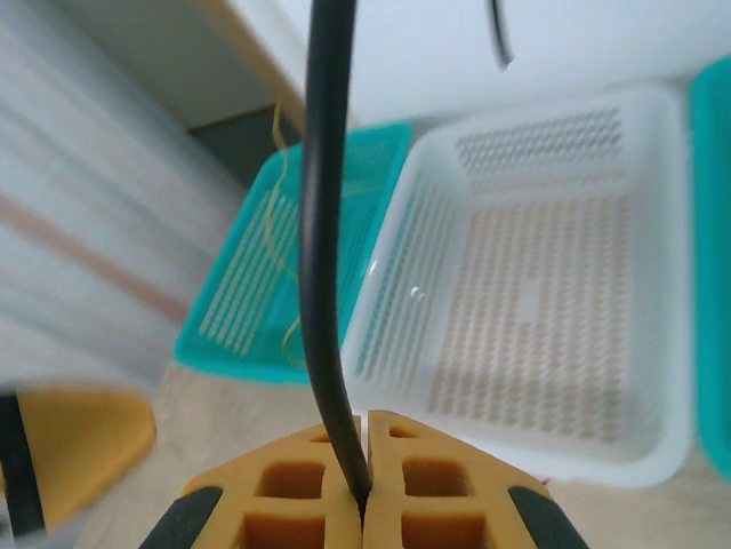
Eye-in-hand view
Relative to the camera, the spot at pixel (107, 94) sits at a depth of 70 centimeters.
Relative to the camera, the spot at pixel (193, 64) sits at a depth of 286 centimeters.
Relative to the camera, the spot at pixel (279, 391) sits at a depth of 58 centimeters.
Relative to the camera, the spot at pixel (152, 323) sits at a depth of 78 centimeters.
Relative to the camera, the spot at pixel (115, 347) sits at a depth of 73 centimeters.
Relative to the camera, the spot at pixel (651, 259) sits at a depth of 37 centimeters.
